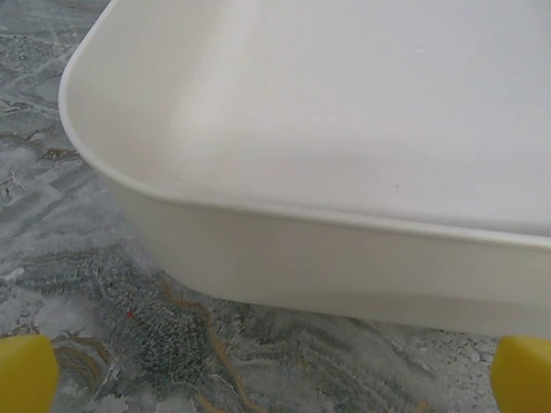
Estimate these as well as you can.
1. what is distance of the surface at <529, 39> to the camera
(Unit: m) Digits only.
0.258
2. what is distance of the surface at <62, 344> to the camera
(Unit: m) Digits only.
0.157
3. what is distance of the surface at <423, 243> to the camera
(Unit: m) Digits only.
0.099
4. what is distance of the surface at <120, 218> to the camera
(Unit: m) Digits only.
0.190
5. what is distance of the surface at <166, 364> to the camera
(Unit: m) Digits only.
0.153
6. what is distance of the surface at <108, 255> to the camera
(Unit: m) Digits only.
0.179
